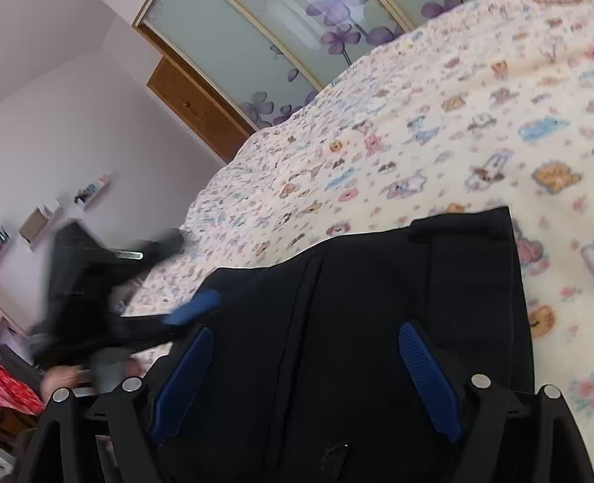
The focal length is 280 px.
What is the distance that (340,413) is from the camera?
0.115 metres

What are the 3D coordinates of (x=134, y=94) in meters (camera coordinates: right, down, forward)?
(-2.058, -1.864, 2.687)

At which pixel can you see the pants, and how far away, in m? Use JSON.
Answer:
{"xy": [397, 283], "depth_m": 0.140}

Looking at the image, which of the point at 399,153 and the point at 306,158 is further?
the point at 306,158

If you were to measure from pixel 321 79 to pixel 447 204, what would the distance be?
2.073 m

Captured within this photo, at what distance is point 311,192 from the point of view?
40.2 centimetres

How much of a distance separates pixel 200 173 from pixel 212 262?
297.2 cm

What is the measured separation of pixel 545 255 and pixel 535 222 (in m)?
0.026

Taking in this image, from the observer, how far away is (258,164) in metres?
0.876

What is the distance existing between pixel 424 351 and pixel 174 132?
3631mm

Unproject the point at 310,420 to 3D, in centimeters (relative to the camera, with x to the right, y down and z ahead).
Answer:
(0.6, 9.2, 12.1)

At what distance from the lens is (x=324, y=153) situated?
0.460 m

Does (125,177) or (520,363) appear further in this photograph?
(125,177)

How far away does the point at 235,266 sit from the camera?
437mm

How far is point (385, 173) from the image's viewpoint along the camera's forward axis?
0.283 m

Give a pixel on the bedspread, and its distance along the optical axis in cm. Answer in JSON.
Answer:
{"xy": [509, 107], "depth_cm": 19.4}

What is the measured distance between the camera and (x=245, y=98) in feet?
7.155

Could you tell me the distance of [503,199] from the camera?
5.84 inches
